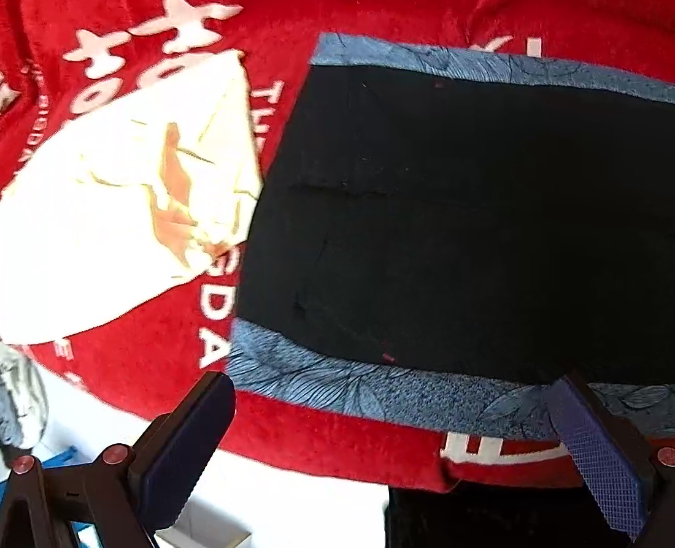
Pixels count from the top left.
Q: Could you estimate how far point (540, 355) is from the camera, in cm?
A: approximately 25.1 cm
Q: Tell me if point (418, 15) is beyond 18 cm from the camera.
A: yes
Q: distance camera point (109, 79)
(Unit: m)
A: approximately 0.488 m
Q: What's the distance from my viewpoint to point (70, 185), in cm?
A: approximately 41.7 cm
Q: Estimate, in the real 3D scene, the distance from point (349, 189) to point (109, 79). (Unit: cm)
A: approximately 50.1 cm
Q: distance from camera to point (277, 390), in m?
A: approximately 0.297 m
